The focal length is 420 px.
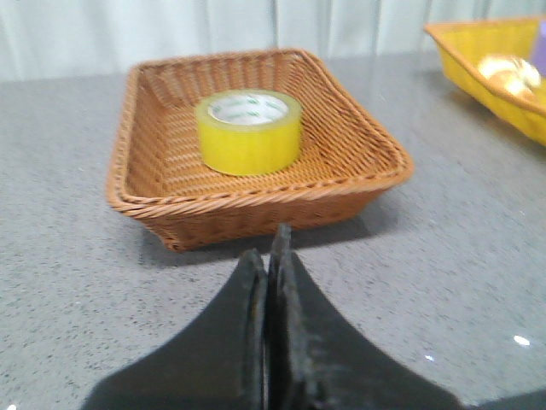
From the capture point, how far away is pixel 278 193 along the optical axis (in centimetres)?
30.4

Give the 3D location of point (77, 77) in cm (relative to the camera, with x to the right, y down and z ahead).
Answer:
(-33.3, -18.4, 71.5)

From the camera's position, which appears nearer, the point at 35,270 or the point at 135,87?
the point at 35,270

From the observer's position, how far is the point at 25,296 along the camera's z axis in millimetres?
314

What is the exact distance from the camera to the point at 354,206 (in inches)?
13.58

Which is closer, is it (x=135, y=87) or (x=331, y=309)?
(x=331, y=309)

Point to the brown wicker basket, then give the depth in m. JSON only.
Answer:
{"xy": [257, 201], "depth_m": 0.300}

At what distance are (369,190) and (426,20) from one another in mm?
594

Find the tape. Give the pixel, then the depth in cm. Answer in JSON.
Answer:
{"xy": [248, 131], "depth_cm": 39.3}

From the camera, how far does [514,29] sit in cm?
65.7

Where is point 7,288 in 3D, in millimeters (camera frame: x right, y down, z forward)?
(-203, 78, 321)

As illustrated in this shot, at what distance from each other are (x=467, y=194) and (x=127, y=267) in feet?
1.06

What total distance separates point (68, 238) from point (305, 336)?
1.152 ft

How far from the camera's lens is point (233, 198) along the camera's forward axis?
0.979ft

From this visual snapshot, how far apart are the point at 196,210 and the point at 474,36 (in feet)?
1.84

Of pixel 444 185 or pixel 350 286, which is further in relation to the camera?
pixel 444 185

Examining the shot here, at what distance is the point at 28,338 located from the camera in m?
0.28

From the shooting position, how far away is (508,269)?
32.9cm

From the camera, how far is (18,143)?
20.49 inches
